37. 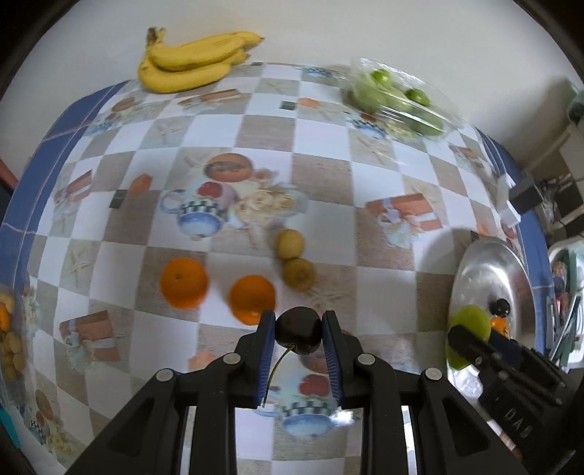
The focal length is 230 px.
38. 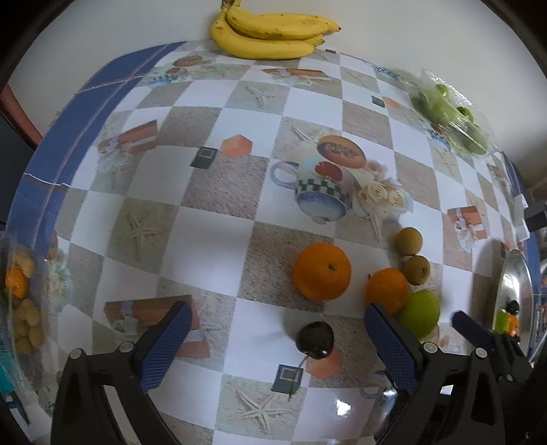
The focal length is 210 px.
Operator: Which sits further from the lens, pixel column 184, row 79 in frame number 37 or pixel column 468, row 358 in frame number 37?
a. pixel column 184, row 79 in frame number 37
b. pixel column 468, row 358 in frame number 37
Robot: a.
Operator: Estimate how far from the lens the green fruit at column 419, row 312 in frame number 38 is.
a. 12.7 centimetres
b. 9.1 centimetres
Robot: a.
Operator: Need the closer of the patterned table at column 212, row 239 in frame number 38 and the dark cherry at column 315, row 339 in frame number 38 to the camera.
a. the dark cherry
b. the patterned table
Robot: a.
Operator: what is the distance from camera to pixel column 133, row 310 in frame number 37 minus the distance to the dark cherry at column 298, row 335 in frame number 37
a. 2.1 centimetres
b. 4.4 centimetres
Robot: b.
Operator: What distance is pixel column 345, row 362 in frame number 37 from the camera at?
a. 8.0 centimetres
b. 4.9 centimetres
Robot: a.
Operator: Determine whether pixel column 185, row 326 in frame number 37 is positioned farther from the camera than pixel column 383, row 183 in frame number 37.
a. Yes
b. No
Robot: b.
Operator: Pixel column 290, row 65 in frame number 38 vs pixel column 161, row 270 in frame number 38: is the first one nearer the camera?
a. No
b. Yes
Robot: a.
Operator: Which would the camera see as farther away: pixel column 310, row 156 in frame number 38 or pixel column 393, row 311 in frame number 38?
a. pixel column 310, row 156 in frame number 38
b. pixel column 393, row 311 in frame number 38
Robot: a.
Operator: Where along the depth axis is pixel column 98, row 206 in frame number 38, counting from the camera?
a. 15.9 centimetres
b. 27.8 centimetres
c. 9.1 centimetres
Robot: a.
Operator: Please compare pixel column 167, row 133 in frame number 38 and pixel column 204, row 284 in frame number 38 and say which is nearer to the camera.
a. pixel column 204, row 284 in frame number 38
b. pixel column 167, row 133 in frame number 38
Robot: a.
